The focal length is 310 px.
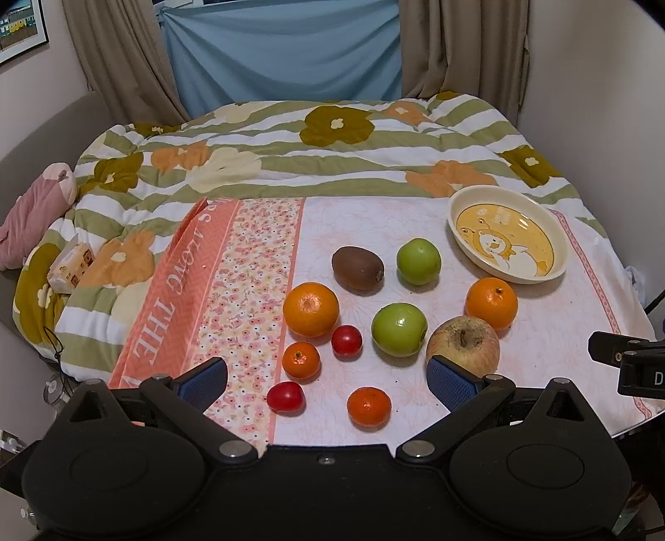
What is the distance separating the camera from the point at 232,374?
30.8 centimetres

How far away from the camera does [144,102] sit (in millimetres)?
1153

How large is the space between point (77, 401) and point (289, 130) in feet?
3.635

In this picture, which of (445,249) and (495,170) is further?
(495,170)

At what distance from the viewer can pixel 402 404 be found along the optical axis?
0.913 ft

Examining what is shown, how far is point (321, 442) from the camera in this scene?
0.859 feet

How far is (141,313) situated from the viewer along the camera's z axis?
0.298m

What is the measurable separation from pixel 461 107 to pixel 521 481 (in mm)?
1320

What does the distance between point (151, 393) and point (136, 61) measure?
1.628 metres

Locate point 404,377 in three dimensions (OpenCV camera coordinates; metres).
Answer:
(0.077, 0.088, 0.296)

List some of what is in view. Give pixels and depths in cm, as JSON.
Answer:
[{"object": "small tangerine", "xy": [369, 407], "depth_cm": 25.1}]

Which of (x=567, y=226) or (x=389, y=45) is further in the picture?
(x=389, y=45)

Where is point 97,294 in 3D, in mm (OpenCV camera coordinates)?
(-564, 12, 611)

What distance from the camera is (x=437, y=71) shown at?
3.265 ft

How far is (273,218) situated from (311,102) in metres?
0.857

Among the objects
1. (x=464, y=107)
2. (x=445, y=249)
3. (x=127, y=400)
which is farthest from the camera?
(x=464, y=107)

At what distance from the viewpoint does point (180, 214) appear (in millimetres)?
816

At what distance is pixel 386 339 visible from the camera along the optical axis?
28.7 cm
